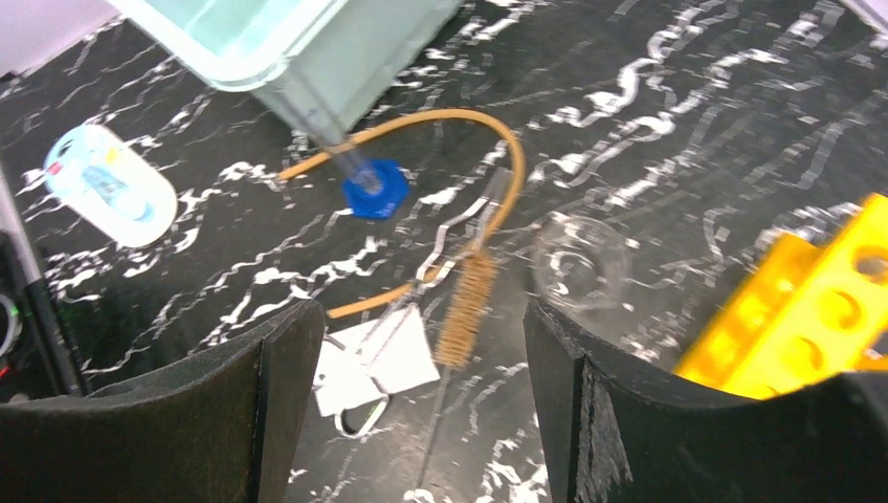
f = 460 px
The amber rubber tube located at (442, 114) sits 27.6cm from the gripper's fingertips.
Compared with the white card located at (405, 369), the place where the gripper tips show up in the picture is higher.
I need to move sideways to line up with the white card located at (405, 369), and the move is 2.1cm to the left.
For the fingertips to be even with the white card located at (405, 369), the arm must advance 7.5cm.
